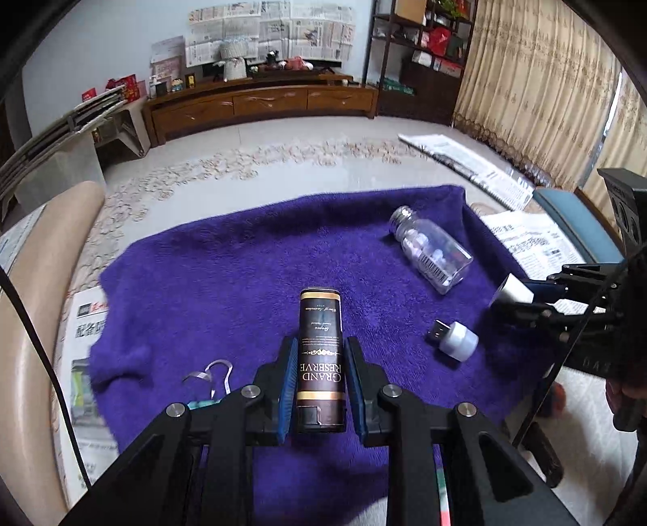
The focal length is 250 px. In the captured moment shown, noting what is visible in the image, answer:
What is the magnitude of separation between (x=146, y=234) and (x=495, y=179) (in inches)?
23.05

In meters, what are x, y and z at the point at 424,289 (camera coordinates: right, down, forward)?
(0.087, 0.007, 0.194)

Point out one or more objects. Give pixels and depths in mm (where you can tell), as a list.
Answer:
- green binder clip (203,404)
- bottle (433,253): 191 mm
- purple towel (227,283): 184 mm
- beige cushion (44,259)

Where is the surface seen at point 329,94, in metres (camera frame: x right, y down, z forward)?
(0.075, -1.465, 1.549)

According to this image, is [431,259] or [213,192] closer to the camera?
[431,259]

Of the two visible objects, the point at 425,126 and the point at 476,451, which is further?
the point at 425,126

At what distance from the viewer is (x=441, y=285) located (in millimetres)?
188

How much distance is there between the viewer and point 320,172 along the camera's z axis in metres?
0.306

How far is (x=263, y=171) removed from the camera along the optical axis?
0.302 metres

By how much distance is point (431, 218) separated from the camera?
0.239m

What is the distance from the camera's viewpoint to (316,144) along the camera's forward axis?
368mm

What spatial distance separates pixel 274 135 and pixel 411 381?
1662 millimetres

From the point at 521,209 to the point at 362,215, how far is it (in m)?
0.328

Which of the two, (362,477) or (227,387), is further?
(227,387)

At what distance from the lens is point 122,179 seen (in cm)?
111.8

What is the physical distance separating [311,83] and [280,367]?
2.093 metres

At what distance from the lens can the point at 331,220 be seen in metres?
0.217

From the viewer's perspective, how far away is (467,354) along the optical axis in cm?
14.6
